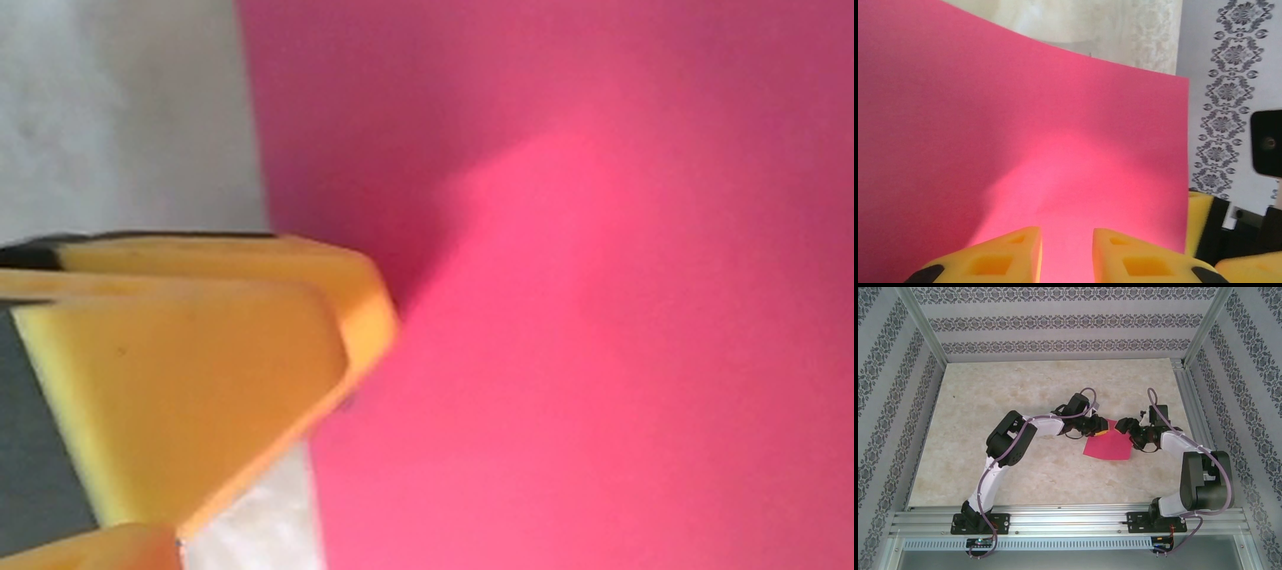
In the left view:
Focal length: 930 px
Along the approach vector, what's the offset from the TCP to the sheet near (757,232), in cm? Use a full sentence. Looking down the gripper's axis, the fingertips are behind the sheet near (757,232) by 4 centimeters.
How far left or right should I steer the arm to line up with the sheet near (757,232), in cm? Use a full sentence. Relative to the jaws, the side-to-side position of the sheet near (757,232) is 3 centimeters to the right.
